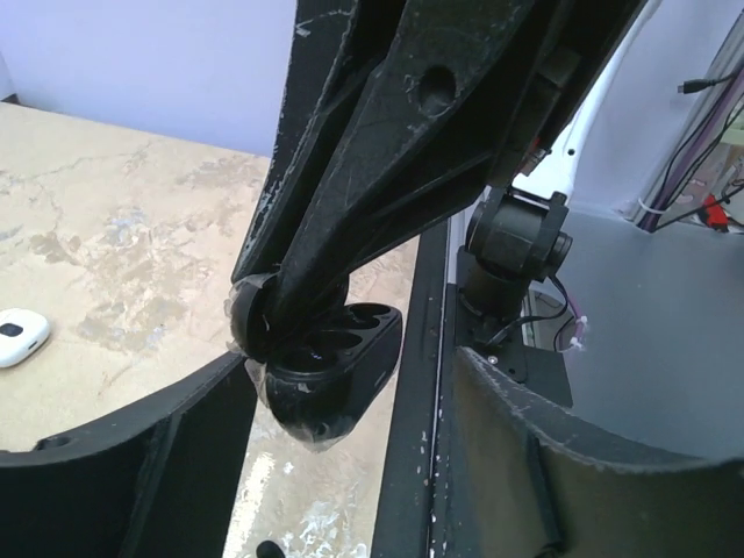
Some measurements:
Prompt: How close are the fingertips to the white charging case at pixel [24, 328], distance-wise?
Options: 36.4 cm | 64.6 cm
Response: 36.4 cm

